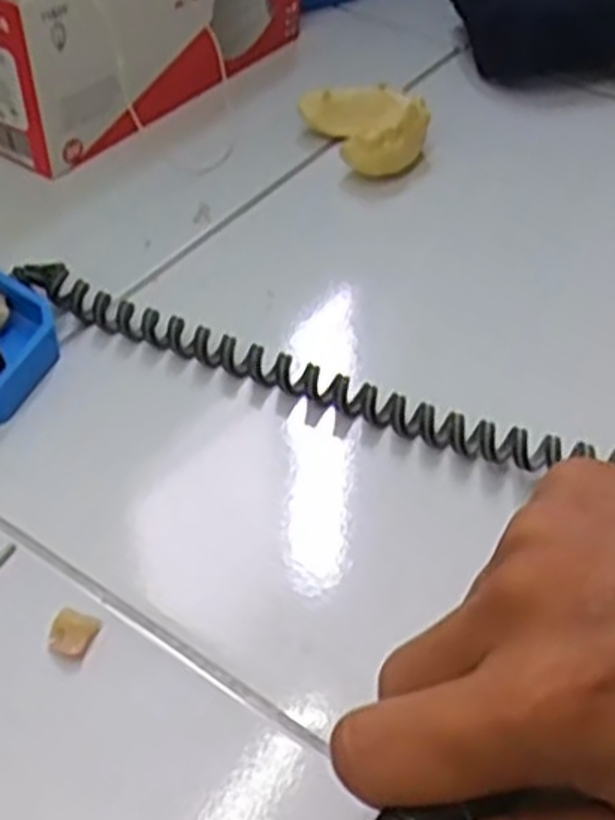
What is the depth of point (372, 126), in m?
0.468
